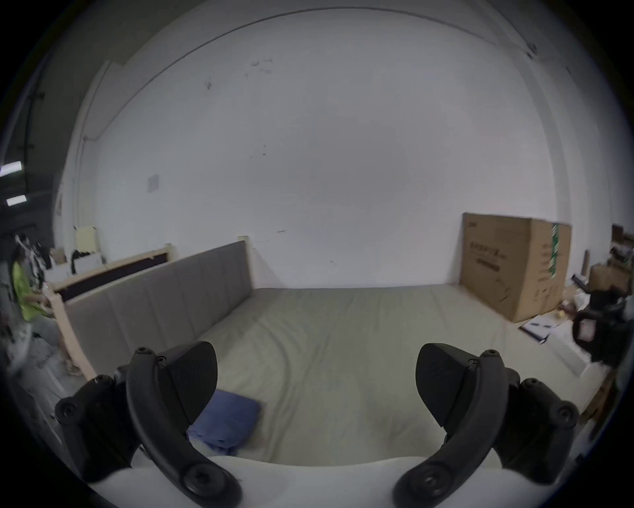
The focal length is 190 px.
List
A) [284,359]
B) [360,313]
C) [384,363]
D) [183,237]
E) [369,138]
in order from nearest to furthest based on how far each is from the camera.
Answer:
[384,363] → [284,359] → [360,313] → [369,138] → [183,237]

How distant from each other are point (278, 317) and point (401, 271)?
2.695 feet

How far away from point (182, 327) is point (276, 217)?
0.869 metres

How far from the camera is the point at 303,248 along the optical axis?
123.8 centimetres

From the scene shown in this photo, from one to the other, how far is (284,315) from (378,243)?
0.711 metres

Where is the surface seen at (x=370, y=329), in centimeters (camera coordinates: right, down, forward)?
(22.5, 31.6, 73.3)

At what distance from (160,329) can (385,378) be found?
0.803m

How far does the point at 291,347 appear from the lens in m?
0.661

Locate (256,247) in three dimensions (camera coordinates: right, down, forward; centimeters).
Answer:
(-43.2, -5.4, 128.8)

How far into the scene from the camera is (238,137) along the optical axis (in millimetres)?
1134

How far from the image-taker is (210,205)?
4.190ft

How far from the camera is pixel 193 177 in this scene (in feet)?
4.097

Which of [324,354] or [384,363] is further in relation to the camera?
[324,354]

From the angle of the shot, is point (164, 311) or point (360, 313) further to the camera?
point (360, 313)

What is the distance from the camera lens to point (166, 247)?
1334mm

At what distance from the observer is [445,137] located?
0.912 meters

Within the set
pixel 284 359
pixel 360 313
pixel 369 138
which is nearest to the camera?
pixel 284 359

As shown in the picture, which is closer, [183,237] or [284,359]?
[284,359]

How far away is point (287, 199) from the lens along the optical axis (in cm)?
118.3

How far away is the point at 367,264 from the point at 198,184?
1.423 meters

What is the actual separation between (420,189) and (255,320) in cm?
122.8

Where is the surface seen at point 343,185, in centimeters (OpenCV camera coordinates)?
(16.1, -43.2, 111.2)

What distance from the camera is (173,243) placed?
141.5 cm
